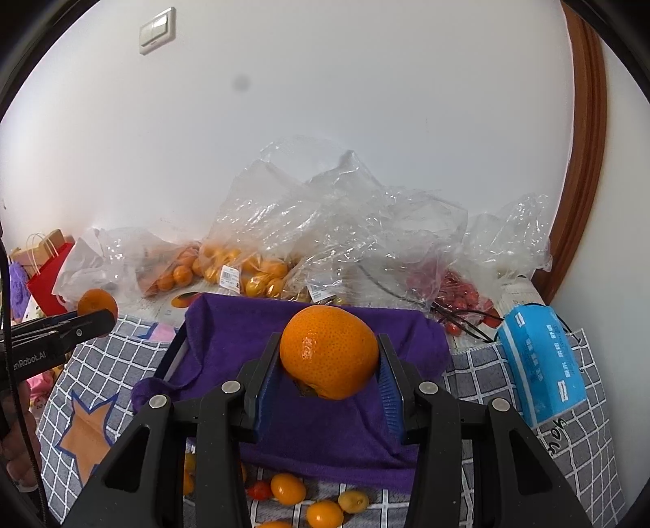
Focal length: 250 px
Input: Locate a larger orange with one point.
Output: (x=329, y=351)
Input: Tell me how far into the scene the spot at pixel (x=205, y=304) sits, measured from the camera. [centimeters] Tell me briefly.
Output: Maybe 34.4 centimetres.
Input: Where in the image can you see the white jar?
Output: I can't tell, because I don't see any white jar.
